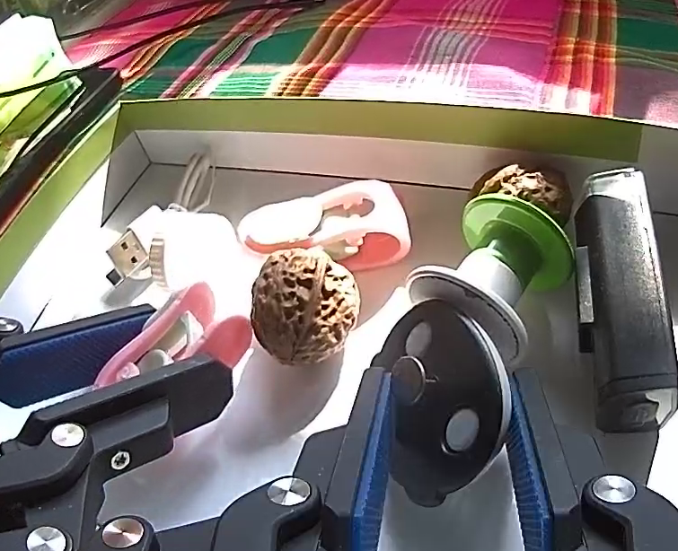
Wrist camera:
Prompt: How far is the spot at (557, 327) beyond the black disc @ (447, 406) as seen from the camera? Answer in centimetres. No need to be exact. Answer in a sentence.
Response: Behind the black disc @ (447, 406), at a greater camera distance, sits the spot at (557, 327), by 3 cm.

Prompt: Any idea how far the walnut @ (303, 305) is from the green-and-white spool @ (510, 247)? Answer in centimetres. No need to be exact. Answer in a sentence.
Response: In the real scene, the walnut @ (303, 305) and the green-and-white spool @ (510, 247) are separated by 5 cm, point to point.

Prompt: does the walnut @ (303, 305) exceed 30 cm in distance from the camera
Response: no

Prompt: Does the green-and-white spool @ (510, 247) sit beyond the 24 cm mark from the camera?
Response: no

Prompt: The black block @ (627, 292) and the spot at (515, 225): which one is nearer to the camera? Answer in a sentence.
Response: Measured from the camera, the closer of the black block @ (627, 292) and the spot at (515, 225) is the black block @ (627, 292).

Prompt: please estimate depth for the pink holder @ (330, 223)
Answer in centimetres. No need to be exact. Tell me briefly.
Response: The depth at the pink holder @ (330, 223) is 16 cm.

